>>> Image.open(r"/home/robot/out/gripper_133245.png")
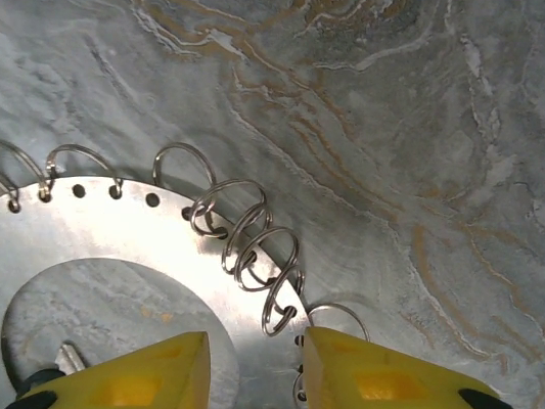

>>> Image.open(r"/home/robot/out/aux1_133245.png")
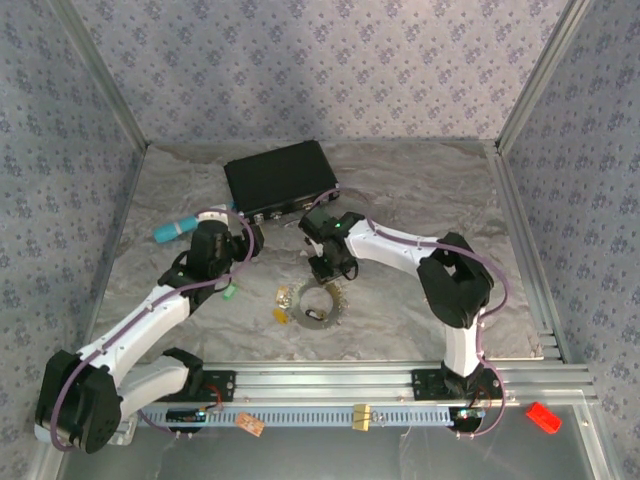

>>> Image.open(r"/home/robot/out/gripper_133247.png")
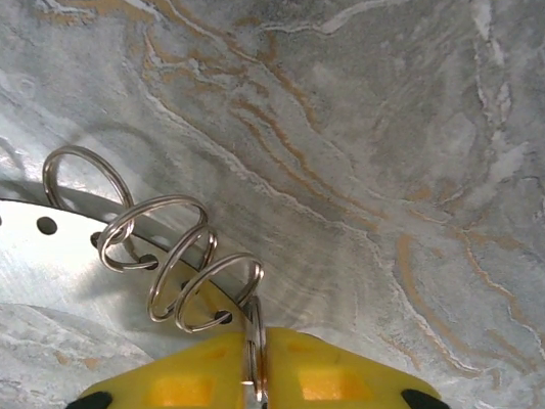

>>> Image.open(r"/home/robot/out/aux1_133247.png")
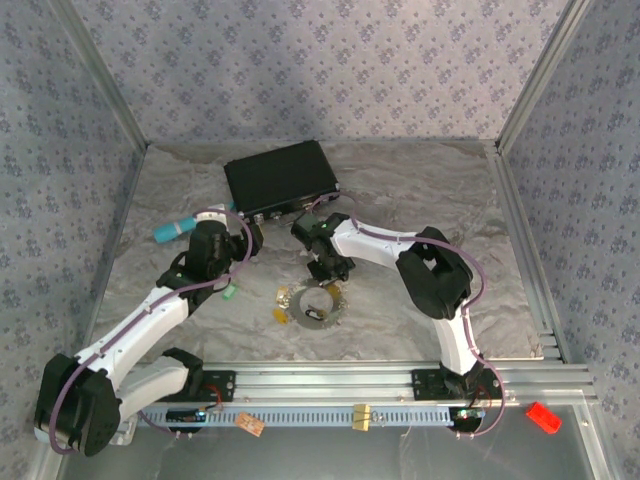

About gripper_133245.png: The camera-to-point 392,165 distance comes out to 11.6 cm.
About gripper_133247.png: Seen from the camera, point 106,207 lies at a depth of 8.7 cm.
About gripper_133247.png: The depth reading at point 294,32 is 7.5 cm.
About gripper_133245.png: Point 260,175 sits 11.9 cm from the camera.
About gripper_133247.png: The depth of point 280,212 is 9.0 cm.
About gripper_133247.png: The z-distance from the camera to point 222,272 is 9.5 cm.
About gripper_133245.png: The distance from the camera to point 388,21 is 10.4 cm.
